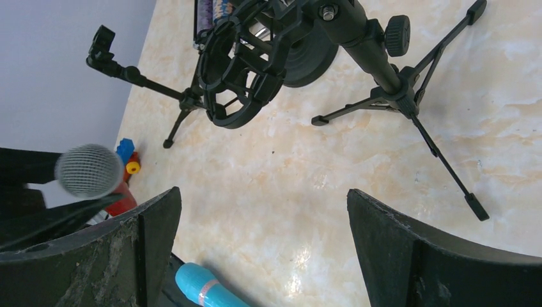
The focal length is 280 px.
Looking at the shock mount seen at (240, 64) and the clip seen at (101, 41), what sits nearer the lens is the shock mount.
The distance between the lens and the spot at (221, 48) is 20.8 cm.
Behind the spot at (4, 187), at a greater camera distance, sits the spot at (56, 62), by 42.2 cm.
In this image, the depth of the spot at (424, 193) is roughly 26.1 cm.
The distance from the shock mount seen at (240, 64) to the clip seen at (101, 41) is 32.3 cm.
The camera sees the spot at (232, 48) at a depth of 20.8 cm.
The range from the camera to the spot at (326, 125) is 34.4 cm.
